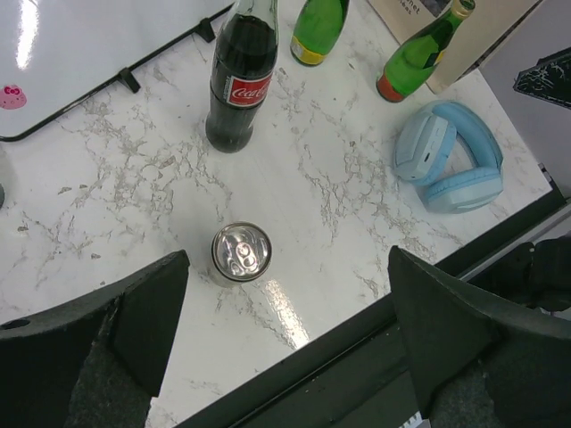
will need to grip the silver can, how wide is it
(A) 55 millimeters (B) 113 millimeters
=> A
